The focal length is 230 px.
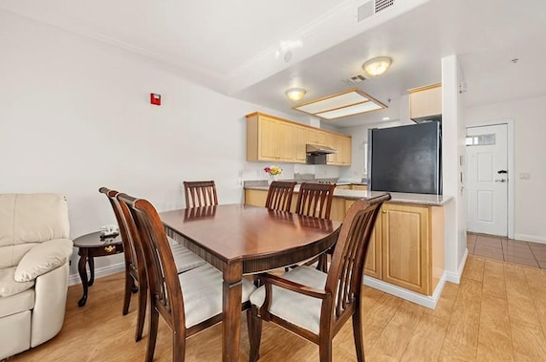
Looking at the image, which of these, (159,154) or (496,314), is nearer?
(496,314)

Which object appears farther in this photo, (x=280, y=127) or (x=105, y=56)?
(x=280, y=127)

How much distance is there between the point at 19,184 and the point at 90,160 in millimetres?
571

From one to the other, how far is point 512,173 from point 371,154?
302cm

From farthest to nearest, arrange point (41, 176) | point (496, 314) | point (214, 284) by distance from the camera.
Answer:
point (41, 176), point (496, 314), point (214, 284)

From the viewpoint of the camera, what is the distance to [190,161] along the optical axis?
3340 millimetres

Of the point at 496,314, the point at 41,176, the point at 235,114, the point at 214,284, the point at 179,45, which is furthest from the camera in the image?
the point at 235,114

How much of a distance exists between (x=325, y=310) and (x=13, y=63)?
10.8ft

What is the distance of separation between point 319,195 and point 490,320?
1607 mm

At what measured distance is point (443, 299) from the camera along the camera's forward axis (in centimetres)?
215

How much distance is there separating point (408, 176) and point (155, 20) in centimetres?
324

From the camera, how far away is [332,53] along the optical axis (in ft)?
7.88

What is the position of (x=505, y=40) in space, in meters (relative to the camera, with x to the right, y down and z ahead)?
(2.14, -1.30, 2.09)

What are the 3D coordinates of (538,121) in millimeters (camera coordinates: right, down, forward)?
(4332, -973, 3744)

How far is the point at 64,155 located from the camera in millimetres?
2366

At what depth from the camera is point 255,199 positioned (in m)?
3.82

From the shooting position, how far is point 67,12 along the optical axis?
2.22 metres

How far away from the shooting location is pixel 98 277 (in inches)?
102

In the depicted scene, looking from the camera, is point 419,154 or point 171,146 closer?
point 419,154

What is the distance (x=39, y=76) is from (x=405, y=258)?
12.7 feet

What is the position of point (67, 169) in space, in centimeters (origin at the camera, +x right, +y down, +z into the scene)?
(-210, -12, 238)

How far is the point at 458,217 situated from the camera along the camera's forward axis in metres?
2.53

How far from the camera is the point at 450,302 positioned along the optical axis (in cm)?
210
